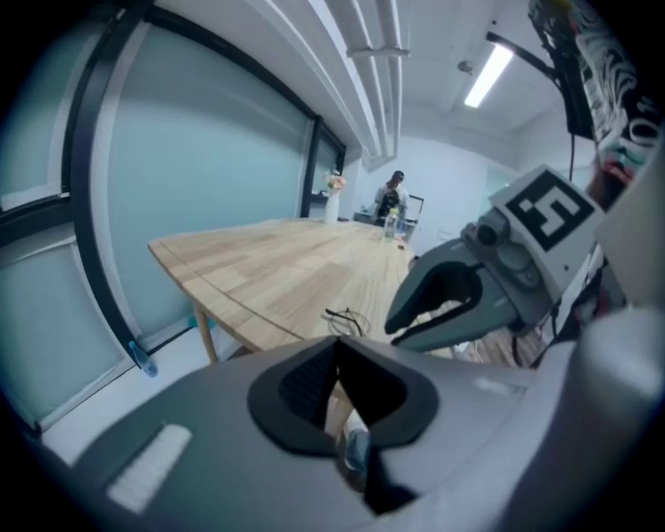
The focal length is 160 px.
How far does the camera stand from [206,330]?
0.531 meters

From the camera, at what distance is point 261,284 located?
0.263m

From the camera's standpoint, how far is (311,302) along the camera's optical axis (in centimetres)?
24.4

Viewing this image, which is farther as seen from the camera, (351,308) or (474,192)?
(474,192)

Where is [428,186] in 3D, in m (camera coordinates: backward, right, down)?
(-2.872, 1.991, -1.558)

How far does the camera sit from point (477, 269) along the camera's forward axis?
0.109 meters

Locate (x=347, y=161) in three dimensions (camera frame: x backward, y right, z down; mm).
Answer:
(-2392, 215, -1658)

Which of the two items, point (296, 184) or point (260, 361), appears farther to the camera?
point (296, 184)

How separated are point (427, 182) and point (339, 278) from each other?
3.613 m

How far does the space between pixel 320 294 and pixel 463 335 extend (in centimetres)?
21.5

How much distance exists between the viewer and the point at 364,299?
27.7cm

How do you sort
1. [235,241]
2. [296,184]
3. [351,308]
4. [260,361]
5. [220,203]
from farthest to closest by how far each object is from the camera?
1. [296,184]
2. [220,203]
3. [235,241]
4. [351,308]
5. [260,361]

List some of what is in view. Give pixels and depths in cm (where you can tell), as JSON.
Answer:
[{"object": "white vase", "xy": [330, 209], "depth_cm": 104.9}, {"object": "person", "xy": [393, 191]}, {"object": "glasses", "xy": [346, 320]}]

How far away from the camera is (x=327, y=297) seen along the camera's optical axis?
0.865ft

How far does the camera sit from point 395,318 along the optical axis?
13.8 cm

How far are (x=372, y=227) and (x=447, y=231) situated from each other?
2.672m

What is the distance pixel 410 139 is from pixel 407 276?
4.003 meters

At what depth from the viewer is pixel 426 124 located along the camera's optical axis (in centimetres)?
250.5
